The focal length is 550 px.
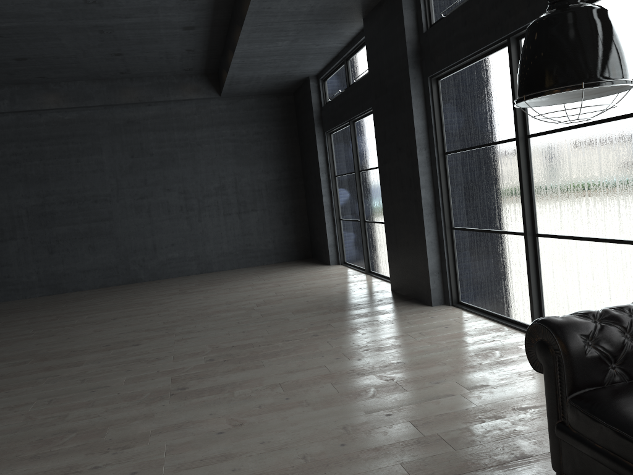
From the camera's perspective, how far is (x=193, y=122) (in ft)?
39.4

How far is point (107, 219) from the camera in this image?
38.3ft

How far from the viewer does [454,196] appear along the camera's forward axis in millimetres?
6249

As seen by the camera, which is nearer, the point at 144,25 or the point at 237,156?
the point at 144,25

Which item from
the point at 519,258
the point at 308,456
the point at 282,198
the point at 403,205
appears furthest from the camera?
the point at 282,198

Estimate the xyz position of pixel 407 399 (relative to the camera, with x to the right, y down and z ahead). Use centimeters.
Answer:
(64, 117, 384)

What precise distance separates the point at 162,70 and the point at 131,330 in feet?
20.3

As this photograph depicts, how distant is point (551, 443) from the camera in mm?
2650

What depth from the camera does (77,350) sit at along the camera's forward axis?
6.39m

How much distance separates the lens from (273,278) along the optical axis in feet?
33.7

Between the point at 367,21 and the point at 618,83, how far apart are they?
20.3 ft

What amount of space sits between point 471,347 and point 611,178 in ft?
5.99

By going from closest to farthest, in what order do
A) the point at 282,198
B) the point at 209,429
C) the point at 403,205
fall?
the point at 209,429 → the point at 403,205 → the point at 282,198

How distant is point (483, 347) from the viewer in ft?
15.8

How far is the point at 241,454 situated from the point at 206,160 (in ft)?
31.1

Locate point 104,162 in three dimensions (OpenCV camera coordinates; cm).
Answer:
(-450, -146, 1162)

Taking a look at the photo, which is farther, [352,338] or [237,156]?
[237,156]

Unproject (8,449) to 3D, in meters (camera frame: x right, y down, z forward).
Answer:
(-2.11, 1.49, 3.77)

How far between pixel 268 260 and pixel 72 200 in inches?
172

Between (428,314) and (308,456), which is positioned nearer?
(308,456)

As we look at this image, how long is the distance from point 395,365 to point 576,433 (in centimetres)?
222

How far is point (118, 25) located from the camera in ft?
27.0

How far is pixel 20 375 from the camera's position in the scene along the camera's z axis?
18.3 ft
